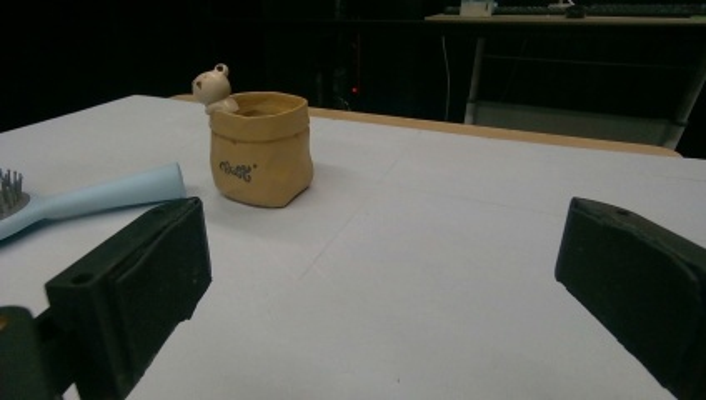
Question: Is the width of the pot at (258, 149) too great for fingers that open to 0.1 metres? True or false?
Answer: False.

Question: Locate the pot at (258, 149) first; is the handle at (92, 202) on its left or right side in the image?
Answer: left

